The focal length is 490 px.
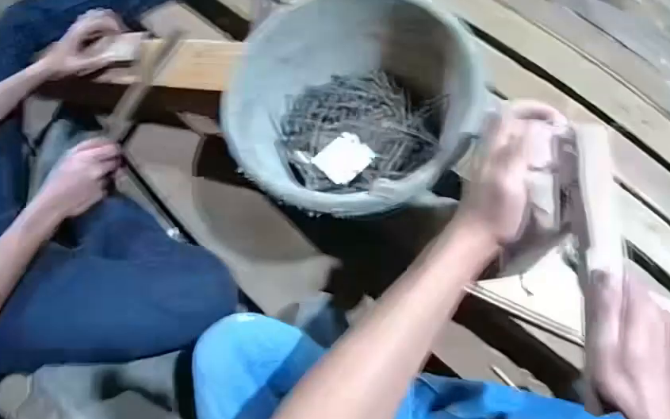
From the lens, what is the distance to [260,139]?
22.49 inches

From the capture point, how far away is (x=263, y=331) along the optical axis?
1.533ft

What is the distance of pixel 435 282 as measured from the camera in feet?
1.137

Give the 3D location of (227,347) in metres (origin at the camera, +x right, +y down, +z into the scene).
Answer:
(-0.105, 0.126, 0.440)

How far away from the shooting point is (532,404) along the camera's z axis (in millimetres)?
495

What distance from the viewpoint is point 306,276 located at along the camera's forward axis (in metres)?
0.664

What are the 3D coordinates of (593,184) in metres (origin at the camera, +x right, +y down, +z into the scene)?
(0.196, -0.021, 0.336)

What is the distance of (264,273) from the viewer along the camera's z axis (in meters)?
0.668

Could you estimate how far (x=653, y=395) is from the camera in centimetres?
26.0

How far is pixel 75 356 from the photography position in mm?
594

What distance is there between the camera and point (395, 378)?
0.319m

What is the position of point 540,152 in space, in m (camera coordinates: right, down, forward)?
(0.167, -0.049, 0.375)
